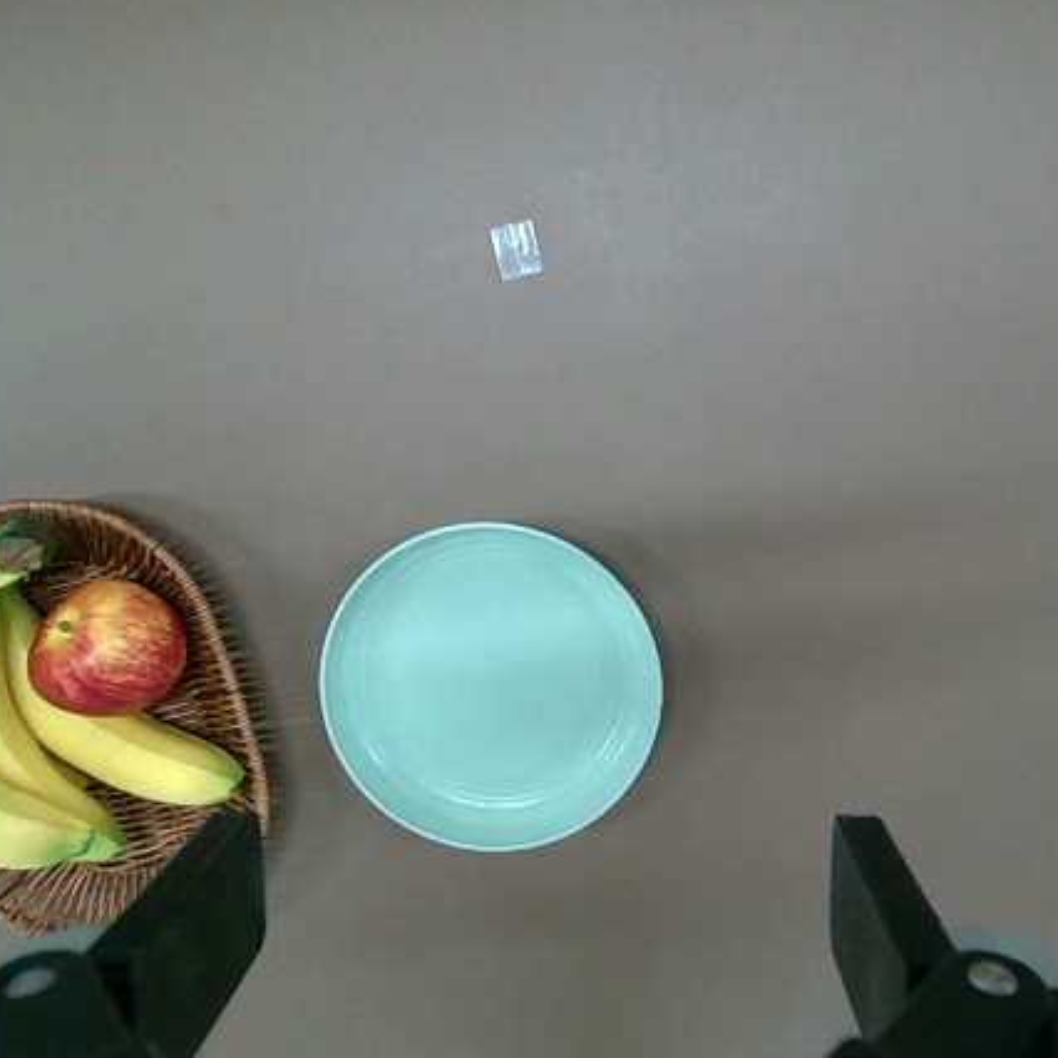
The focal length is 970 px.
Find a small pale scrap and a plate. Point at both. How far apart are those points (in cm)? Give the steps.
Small pale scrap: pixel (517, 252), depth ≈ 54.7 cm
Plate: pixel (490, 659), depth ≈ 57.5 cm
Gap across the image ≈ 23.7 cm
Depth gap = 57.5 - 54.7 = 2.8 cm
Total distance = √(gap across the image² + depth gap²) = √(23.7² + 2.8²) = 23.9 cm
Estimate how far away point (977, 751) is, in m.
0.578
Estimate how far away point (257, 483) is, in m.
0.568
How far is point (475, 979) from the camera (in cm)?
60.7
